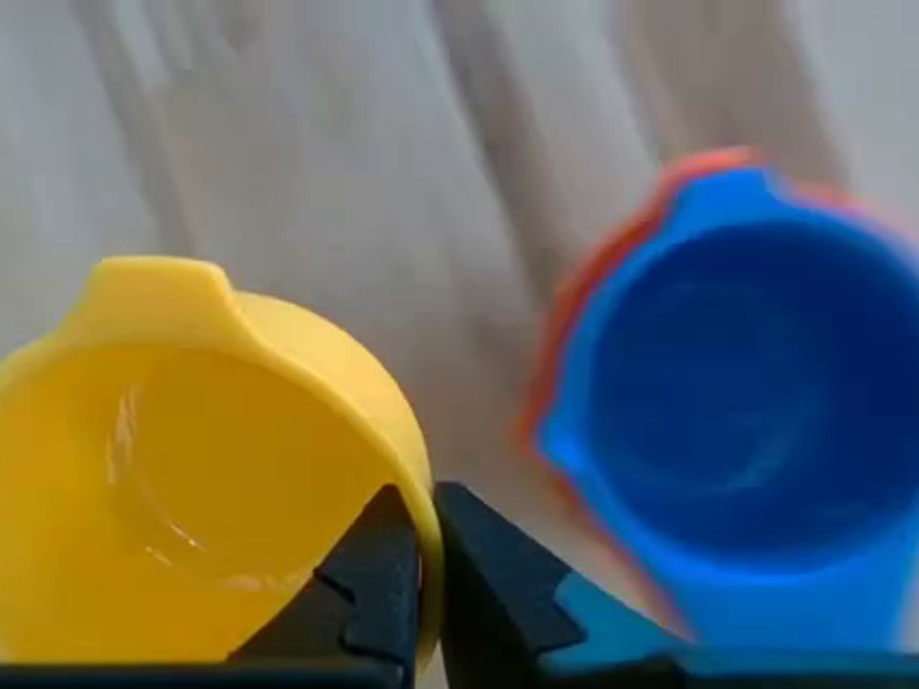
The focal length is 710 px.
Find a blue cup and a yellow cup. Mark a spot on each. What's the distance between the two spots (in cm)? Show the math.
Blue cup: pixel (752, 427), depth ≈ 17.6 cm
Yellow cup: pixel (174, 446), depth ≈ 12.8 cm
Gap in the image plane ≈ 13.3 cm
Depth gap = 17.6 - 12.8 = 4.8 cm
Total distance = √(gap in the image plane² + depth gap²) = √(13.3² + 4.8²) = 14.1 cm
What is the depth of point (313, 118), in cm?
20.8
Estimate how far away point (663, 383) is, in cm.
18.1
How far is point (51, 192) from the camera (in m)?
0.22
